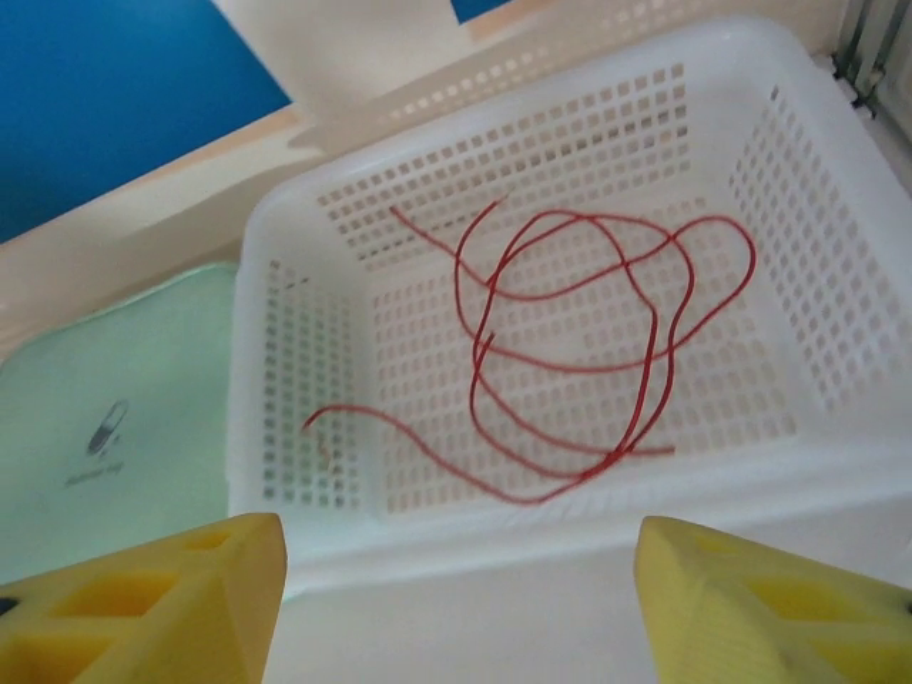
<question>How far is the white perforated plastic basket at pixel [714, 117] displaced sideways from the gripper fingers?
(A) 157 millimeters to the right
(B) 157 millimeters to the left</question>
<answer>A</answer>
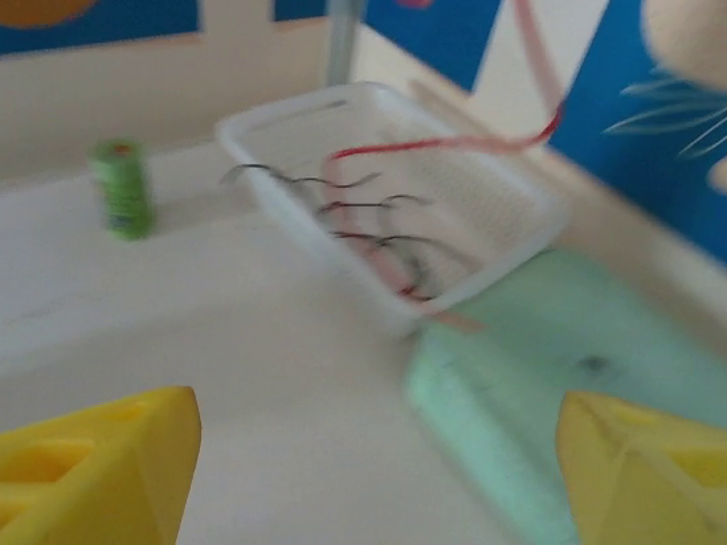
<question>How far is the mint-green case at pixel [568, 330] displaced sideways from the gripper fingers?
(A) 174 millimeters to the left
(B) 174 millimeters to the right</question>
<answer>B</answer>
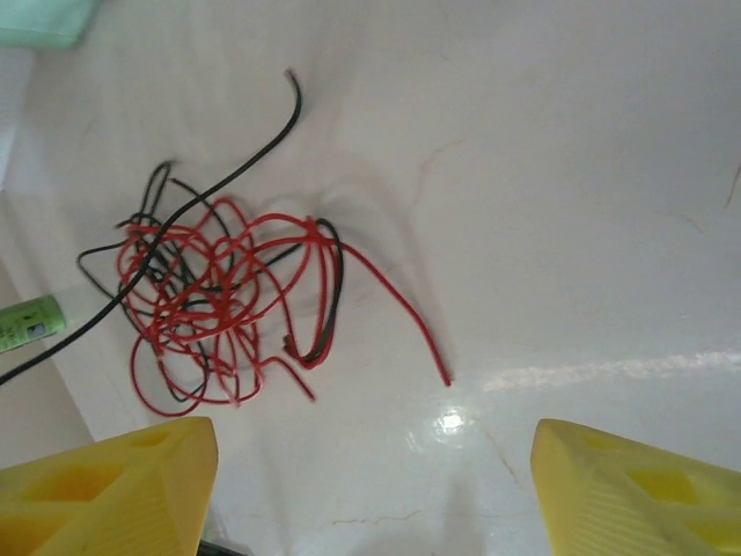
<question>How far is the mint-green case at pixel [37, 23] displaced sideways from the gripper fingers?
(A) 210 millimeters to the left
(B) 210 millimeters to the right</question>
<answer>A</answer>
